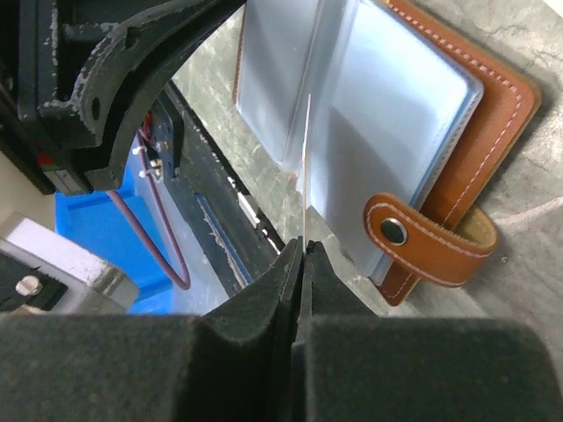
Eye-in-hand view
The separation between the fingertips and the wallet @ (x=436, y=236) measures 5.1 centimetres.
